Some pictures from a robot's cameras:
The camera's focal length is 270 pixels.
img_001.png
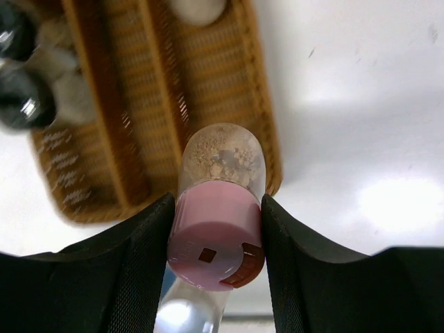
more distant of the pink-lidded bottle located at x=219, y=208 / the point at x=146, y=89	The point at x=146, y=89.
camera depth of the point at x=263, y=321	15.5 in.
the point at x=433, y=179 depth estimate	12.0 in.
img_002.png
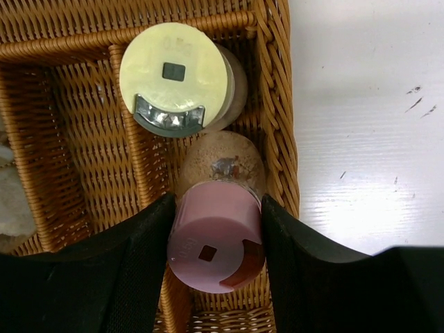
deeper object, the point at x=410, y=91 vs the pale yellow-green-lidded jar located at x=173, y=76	The point at x=410, y=91.
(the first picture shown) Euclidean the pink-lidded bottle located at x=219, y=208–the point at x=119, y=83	11.4 in.
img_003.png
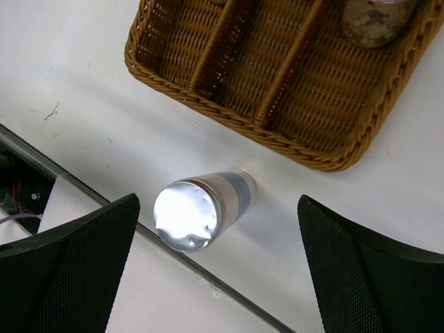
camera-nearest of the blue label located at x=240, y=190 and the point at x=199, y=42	The blue label located at x=240, y=190.
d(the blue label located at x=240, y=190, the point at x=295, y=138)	3.9 in.
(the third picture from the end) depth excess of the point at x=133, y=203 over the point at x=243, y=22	3.4 in.
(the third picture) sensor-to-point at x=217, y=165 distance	14.2 in.
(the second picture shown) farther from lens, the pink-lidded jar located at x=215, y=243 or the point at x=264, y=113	The point at x=264, y=113.
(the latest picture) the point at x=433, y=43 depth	11.1 in.
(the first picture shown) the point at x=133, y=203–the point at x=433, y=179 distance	13.8 in.
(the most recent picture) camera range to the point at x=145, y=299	15.7 in.
